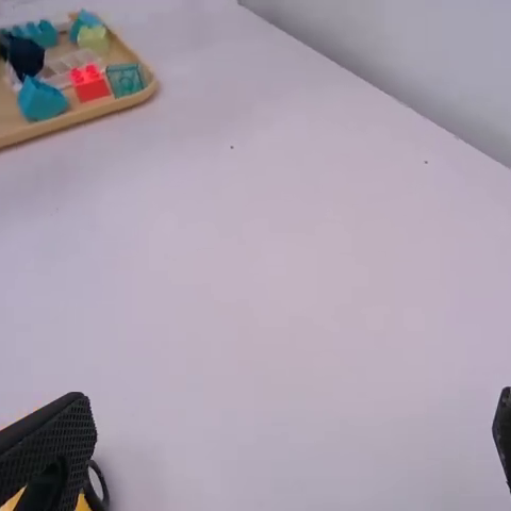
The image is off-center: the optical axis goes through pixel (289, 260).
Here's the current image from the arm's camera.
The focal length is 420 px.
Give me the signed offset of the toy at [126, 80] from the camera along each of the axes x right, y down, z forward, in millimeters. (-169, -186, 428)
